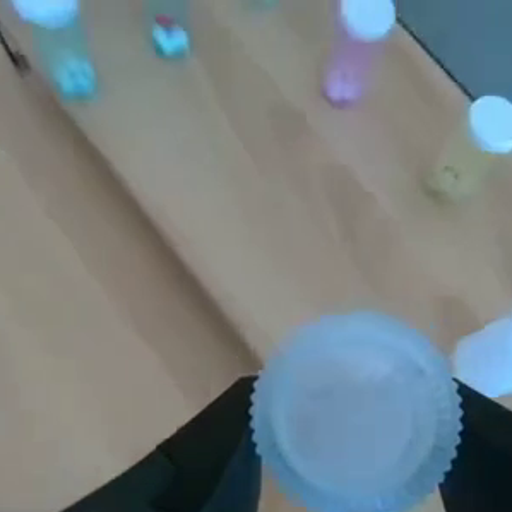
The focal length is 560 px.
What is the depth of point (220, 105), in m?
0.301
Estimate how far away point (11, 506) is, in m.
0.275
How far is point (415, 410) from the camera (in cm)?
8.4
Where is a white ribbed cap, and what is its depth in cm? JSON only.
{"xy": [495, 125], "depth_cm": 24.9}
